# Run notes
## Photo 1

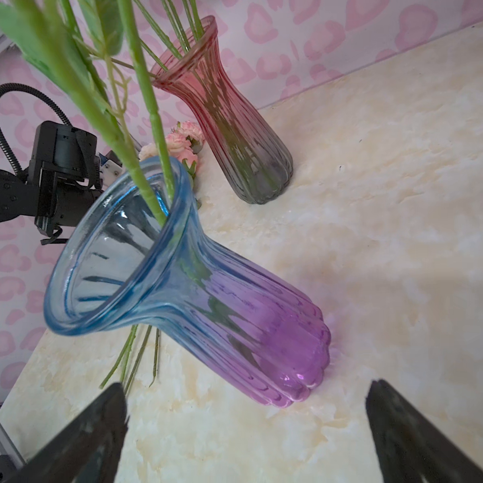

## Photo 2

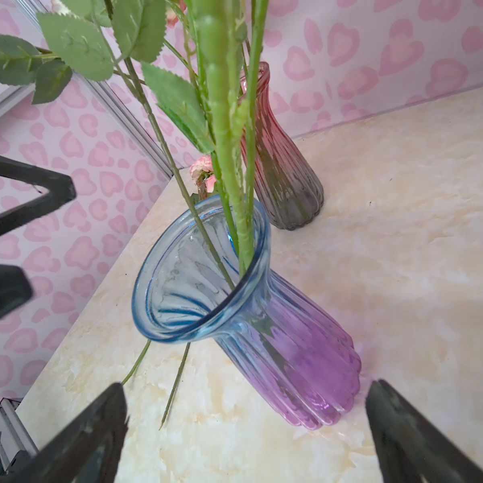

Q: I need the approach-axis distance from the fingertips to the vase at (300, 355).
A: roughly 84 millimetres
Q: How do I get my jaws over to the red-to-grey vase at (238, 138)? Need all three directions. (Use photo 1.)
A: left: 5 millimetres, up: 42 millimetres, forward: 316 millimetres
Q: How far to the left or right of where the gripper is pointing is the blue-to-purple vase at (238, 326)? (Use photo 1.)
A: left: 3 millimetres
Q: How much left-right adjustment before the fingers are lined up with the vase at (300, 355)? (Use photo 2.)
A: right: 44 millimetres
